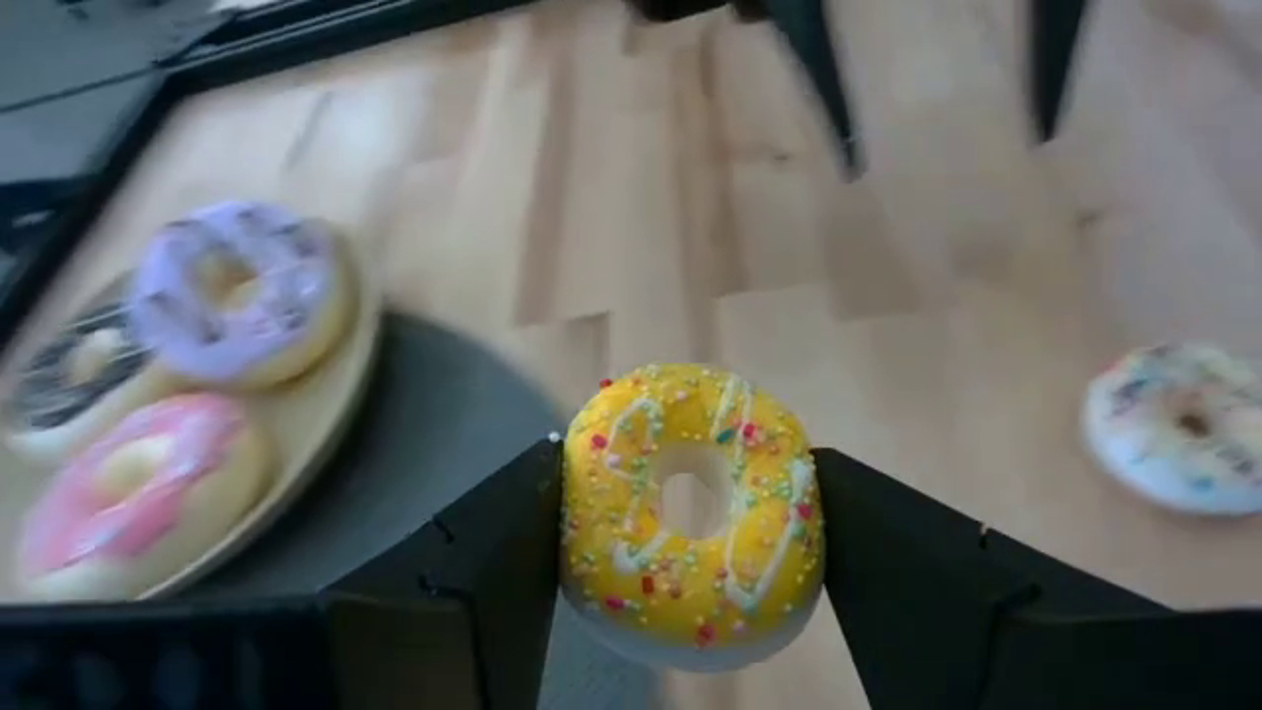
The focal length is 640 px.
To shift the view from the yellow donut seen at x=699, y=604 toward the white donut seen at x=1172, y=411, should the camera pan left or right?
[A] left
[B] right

B

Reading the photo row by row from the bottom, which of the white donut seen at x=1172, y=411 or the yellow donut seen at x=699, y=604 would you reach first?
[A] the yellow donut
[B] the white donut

A

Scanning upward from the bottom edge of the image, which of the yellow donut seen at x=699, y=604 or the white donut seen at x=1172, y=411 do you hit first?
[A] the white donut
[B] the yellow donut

B

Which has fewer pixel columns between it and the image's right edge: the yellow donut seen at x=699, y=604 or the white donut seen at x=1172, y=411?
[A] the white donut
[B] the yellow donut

A

